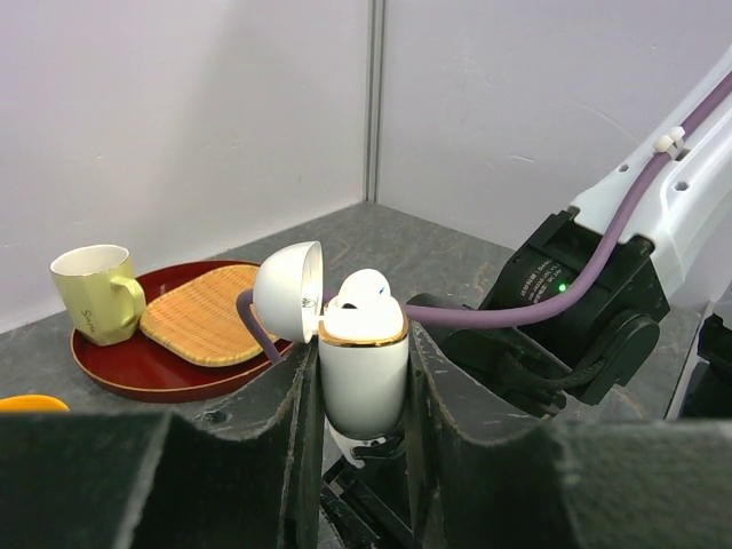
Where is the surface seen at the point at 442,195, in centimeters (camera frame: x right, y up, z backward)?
(15.3, 17.9, -98.8)

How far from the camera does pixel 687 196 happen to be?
22.8 centimetres

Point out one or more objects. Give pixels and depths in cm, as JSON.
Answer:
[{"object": "lid", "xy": [286, 292], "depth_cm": 10.5}, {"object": "white charging case", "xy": [363, 378], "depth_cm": 10.3}]

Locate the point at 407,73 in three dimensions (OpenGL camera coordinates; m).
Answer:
(0.074, 0.429, -0.945)

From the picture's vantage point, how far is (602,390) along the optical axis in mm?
234

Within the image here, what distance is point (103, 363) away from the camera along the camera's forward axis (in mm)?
536

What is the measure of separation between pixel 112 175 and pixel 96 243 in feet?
0.35

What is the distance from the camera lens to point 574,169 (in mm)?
789

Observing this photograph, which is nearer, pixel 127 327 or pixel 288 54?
pixel 127 327

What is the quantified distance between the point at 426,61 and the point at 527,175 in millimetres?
314

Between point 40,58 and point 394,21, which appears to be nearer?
point 40,58

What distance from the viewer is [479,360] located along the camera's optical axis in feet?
0.71

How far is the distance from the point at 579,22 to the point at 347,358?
0.82 m

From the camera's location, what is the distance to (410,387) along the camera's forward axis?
11.2 centimetres

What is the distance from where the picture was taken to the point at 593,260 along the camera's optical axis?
22.5cm

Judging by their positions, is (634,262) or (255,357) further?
(255,357)

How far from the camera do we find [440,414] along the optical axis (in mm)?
77

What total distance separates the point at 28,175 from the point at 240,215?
342 mm
